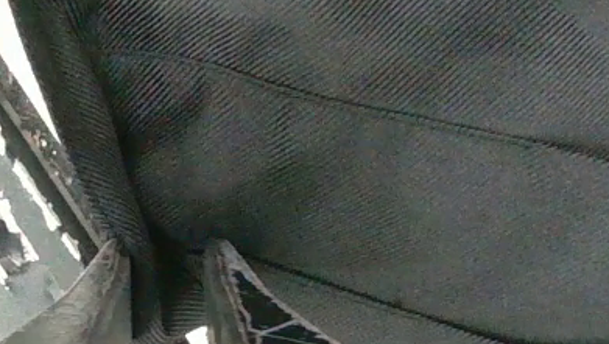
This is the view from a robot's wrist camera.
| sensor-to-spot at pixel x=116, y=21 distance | 13.6 cm |
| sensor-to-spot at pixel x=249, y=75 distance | 14.6 cm |
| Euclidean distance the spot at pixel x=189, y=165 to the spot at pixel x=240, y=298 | 4.9 cm |
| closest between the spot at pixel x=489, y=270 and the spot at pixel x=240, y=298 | the spot at pixel x=240, y=298 |
